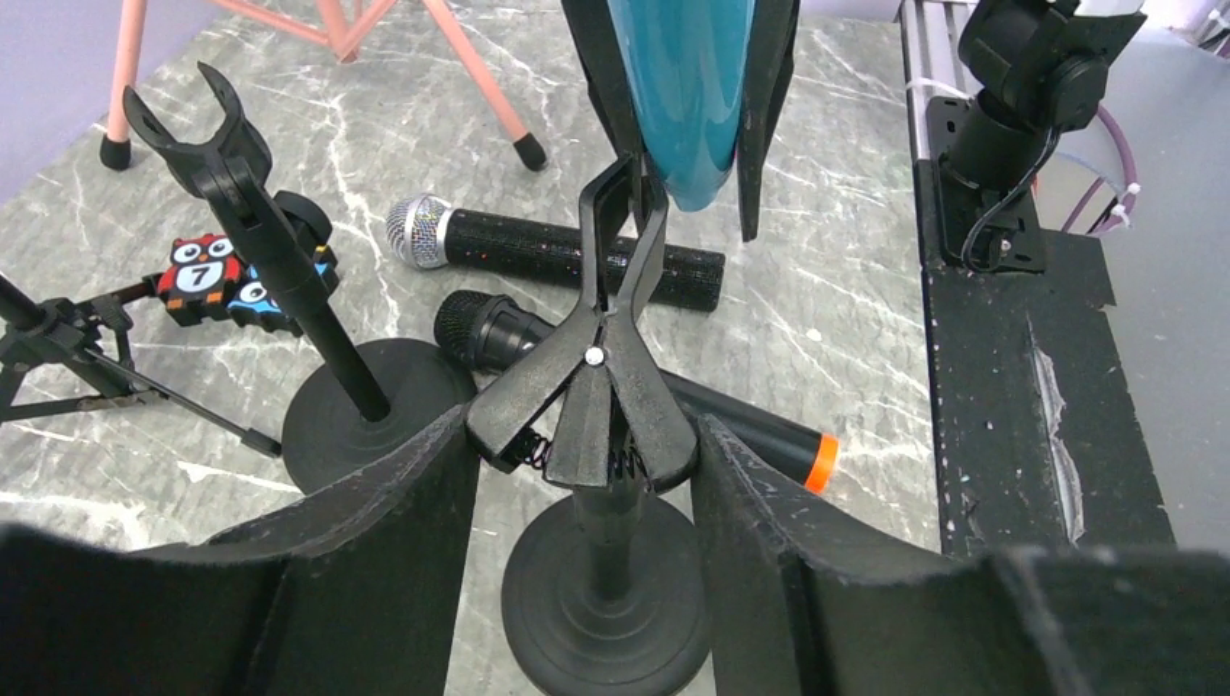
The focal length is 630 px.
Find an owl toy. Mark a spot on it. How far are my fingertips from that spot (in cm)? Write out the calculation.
Where the fingertips would meet: pixel (587, 425), depth ~ 14.9 cm
Owl toy: pixel (197, 283), depth ~ 41.9 cm
Forward = object depth - fingertip depth = 41.9 - 14.9 = 27.0 cm
Right of the fingertips ~ -27.5 cm
Down from the fingertips ~ -6.4 cm
Total distance = sqrt(forward**2 + right**2 + down**2) = sqrt(27.0**2 + (-27.5)**2 + (-6.4)**2) = 39.1 cm
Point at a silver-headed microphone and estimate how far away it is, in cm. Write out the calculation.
Position in the image: (421, 213)
Edge pixels: (414, 265), (421, 194)
Size in pixels = sqrt((421 - 414)**2 + (265 - 194)**2) = 71 px
True size ~ 4.7 cm
Distance = focal length * true size / size in pixels = 630 * 4.7 / 71 = 41.7 cm
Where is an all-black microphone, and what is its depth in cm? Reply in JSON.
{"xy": [489, 332], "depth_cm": 36.3}
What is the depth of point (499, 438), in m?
0.13
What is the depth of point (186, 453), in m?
0.37
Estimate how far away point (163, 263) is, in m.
0.45
